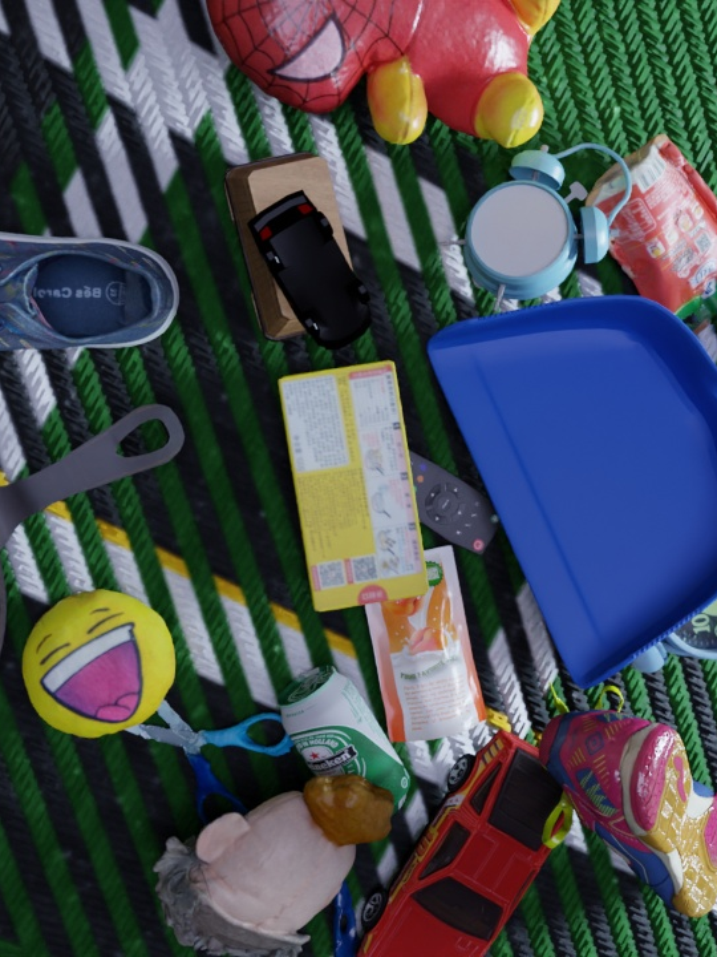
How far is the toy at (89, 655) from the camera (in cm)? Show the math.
Endpoints: (22, 663), (175, 663)
Physical span ≈ 9.6 cm
Span in pixels = 175 - 22 = 153 px
Focal length ≈ 1220 px
Depth = focal length × physical span / span in pixels = 1220 × 9.6 / 153 = 76.5 cm
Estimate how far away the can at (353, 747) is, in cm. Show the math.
Endpoints: (312, 669), (396, 810)
Physical span ≈ 10.7 cm
Span in pixels = √((396 - 312)² + (810 - 669)²) = 164 px
Depth = focal length × physical span / span in pixels = 1220 × 10.7 / 164 = 79.6 cm
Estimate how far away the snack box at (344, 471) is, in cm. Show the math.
Endpoints: (336, 368), (372, 603)
Physical span ≈ 15.2 cm
Span in pixels = √((372 - 336)² + (603 - 368)²) = 238 px
Depth = focal length × physical span / span in pixels = 1220 × 15.2 / 238 = 77.9 cm
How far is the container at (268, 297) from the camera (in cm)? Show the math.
Endpoints: (256, 161), (301, 335)
Physical span ≈ 11.0 cm
Span in pixels = √((301 - 256)² + (335 - 161)²) = 180 px
Depth = focal length × physical span / span in pixels = 1220 × 11.0 / 180 = 74.6 cm
